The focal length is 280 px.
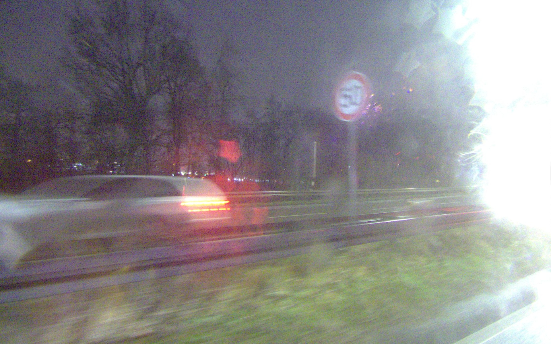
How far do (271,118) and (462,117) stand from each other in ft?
98.2

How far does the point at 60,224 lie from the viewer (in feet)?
15.4

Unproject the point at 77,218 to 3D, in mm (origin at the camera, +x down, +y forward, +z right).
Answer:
(737, 4869, -3447)

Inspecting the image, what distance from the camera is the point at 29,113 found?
74.7 ft

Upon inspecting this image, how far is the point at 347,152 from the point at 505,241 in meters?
24.0

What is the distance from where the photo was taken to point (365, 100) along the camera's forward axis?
4.26 m

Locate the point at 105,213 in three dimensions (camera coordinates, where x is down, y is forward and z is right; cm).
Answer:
(69, 508, -310)

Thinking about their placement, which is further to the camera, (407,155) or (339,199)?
(407,155)

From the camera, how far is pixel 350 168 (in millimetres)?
27768

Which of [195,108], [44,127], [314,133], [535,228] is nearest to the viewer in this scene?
[535,228]

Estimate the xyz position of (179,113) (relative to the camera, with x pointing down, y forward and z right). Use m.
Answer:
(-4.73, 23.13, -8.05)

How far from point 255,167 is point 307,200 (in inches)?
184

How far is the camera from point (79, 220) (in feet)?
16.0

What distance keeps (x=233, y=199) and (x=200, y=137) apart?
16.5 metres

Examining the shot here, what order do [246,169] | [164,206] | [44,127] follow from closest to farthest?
[164,206] → [246,169] → [44,127]

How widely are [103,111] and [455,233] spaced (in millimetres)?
25787

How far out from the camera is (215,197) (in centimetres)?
623

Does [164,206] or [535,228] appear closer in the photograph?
[164,206]

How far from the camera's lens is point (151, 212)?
18.0ft

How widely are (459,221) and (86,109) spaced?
88.5ft

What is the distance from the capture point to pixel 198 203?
5.96 meters

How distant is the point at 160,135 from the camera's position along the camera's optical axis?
28171mm

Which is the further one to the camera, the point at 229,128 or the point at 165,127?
the point at 165,127
